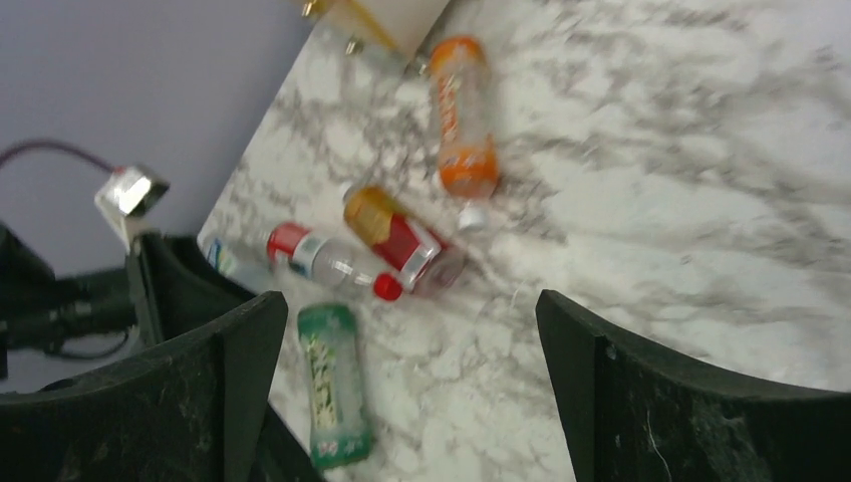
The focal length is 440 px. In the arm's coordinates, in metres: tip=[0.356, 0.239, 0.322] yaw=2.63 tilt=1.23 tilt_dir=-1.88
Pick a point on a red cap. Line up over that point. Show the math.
Red cap: pixel (388, 290)
Where the gripper would land: (582, 347)
Gap right in the picture ≈ -0.189 m
Gap up in the picture ≈ 0.066 m
Picture right, in the arm's axes = (cos(yaw), sin(yaw)) = (cos(2.63), sin(2.63)) = (-0.872, 0.490)
Picture up, in the arm's axes = (-sin(yaw), cos(yaw)) = (-0.490, -0.872)
Move = gap right * picture right + gap up * picture up = -0.189 * (-0.872, 0.490) + 0.066 * (-0.490, -0.872) = (0.132, -0.150) m
Goal = tip + move = (0.356, 0.239) + (0.132, -0.150) = (0.488, 0.089) m
Distance to move = sqrt(0.132^2 + (-0.150)^2) = 0.200 m
Already lined up (within 0.02 m)? 0.200 >= 0.02, so no
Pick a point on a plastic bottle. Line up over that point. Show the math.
Plastic bottle: pixel (468, 166)
Where the gripper would land: (582, 347)
Gap right in the picture ≈ -0.078 m
Gap up in the picture ≈ 0.176 m
Picture right, in the arm's axes = (cos(yaw), sin(yaw)) = (cos(2.63), sin(2.63)) = (-0.872, 0.490)
Picture up, in the arm's axes = (-sin(yaw), cos(yaw)) = (-0.490, -0.872)
Move = gap right * picture right + gap up * picture up = -0.078 * (-0.872, 0.490) + 0.176 * (-0.490, -0.872) = (-0.018, -0.192) m
Goal = tip + move = (0.356, 0.239) + (-0.018, -0.192) = (0.338, 0.047) m
Distance to move = sqrt((-0.018)^2 + (-0.192)^2) = 0.193 m
Already lined up (within 0.02 m)? 0.193 >= 0.02, so no
